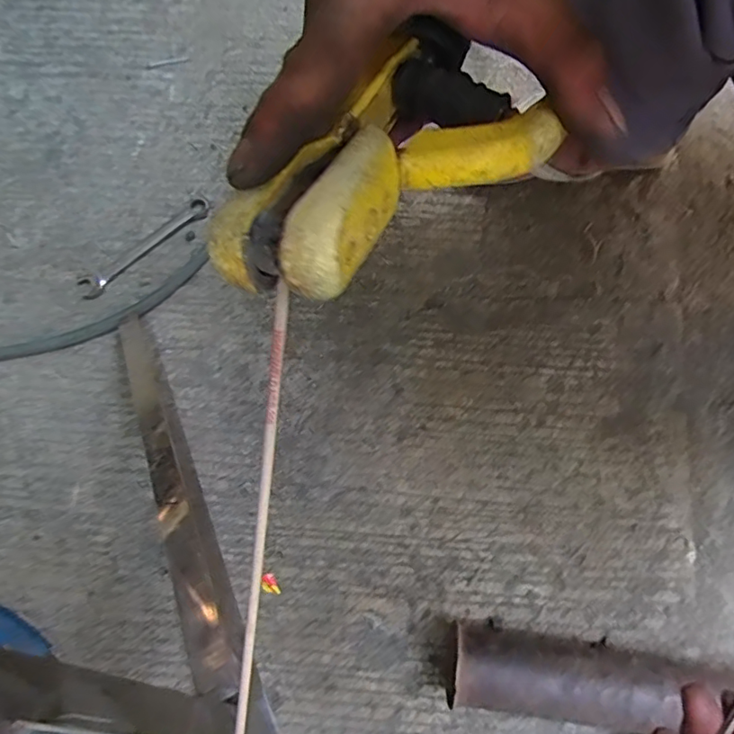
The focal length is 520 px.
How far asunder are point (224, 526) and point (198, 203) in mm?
363

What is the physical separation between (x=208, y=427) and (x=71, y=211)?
0.308 meters

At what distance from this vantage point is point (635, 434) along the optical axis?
54.1 centimetres

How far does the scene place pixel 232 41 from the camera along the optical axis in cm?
64.3

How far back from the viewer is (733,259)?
22.69 inches

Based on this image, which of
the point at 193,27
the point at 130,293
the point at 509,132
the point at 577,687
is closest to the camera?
the point at 509,132

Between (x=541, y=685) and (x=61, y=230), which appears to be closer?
(x=541, y=685)

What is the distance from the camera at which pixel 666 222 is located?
1.921ft

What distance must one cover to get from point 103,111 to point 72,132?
0.149 feet

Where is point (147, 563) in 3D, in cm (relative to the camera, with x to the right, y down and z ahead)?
(-22.4, 20.1, 53.3)

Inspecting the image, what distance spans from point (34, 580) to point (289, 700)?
0.936 feet

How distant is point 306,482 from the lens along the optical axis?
21.41 inches

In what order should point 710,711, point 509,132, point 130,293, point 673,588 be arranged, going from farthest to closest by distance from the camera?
point 130,293 → point 673,588 → point 710,711 → point 509,132

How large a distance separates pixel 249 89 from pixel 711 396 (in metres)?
0.629

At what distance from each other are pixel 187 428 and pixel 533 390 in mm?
370

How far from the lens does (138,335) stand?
22.84 inches

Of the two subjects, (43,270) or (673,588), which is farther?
(43,270)

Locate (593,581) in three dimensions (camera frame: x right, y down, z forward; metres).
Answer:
(0.223, 0.212, 0.514)

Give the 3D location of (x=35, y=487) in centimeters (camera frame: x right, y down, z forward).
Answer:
(-35.1, 12.7, 55.2)

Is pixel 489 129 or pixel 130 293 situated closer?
pixel 489 129

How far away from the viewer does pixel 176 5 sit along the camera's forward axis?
655 millimetres

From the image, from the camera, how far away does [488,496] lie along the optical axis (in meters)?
0.535

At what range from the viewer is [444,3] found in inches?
6.85
